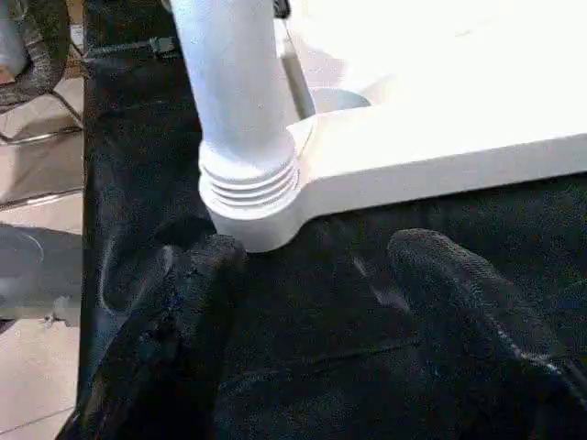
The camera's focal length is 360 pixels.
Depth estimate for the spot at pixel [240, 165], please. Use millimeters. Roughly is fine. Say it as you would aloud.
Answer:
One hundred seventy-six millimetres
